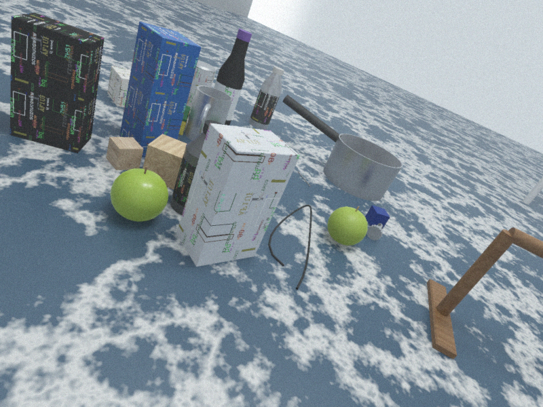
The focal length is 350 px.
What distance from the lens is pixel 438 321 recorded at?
0.508 metres

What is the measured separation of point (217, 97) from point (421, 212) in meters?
0.583

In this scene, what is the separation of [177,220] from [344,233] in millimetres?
269

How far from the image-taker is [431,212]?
93.0cm

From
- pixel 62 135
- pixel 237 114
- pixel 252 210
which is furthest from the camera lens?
pixel 237 114

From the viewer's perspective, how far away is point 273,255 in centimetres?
50.9

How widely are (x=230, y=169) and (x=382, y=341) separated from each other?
292 millimetres

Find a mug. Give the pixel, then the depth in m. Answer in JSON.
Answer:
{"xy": [207, 109], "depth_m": 0.689}

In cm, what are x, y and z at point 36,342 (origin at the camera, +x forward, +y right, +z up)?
(29.3, -19.6, -11.6)

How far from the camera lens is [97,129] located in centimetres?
63.6

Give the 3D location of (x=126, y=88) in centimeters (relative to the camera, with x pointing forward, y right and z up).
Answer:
(74.2, -30.7, 24.4)

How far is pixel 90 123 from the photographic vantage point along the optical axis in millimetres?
574

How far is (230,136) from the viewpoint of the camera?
1.264ft

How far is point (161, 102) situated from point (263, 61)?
166.6cm

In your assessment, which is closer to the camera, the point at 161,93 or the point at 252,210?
the point at 252,210

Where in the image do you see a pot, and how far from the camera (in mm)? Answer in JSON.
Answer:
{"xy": [351, 164], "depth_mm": 803}

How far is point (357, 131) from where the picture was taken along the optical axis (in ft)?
4.694

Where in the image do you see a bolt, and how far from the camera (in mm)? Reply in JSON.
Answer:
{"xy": [375, 231], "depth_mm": 664}

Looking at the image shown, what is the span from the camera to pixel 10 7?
108.0cm

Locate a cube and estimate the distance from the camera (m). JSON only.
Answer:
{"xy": [124, 153], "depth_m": 0.541}

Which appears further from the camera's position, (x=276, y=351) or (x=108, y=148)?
(x=108, y=148)
